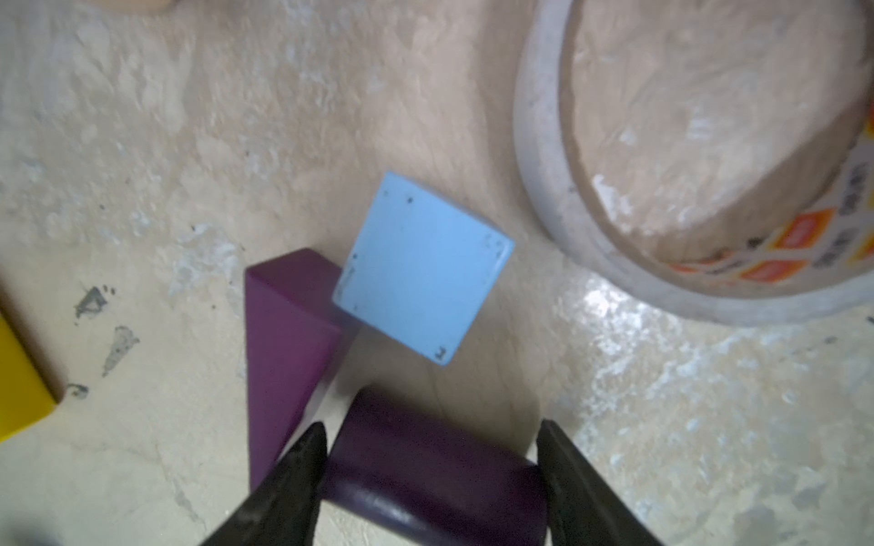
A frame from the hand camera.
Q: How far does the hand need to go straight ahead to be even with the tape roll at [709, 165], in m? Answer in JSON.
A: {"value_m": 0.020}
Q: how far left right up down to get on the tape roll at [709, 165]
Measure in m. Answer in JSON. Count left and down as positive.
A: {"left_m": -0.071, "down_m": -0.075}
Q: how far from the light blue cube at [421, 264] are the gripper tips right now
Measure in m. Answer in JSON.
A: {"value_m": 0.060}
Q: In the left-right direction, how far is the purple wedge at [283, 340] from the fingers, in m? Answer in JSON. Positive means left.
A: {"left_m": 0.035}
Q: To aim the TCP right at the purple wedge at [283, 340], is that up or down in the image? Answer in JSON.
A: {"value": "up"}
